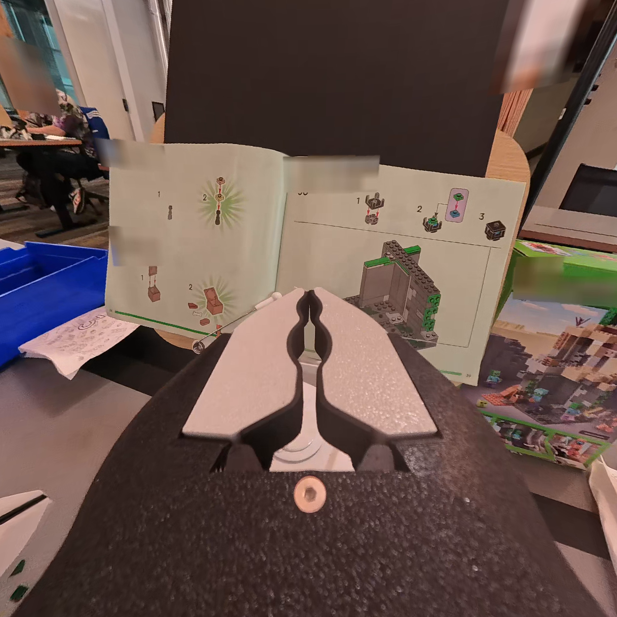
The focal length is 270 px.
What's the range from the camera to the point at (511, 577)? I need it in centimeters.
About 4.0 cm.
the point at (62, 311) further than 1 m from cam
No.
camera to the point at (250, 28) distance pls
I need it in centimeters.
About 22.4 cm.
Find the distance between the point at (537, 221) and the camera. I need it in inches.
About 53.4 in.
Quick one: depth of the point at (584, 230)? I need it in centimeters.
About 127.9 cm.
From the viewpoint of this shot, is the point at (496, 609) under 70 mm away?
Yes.
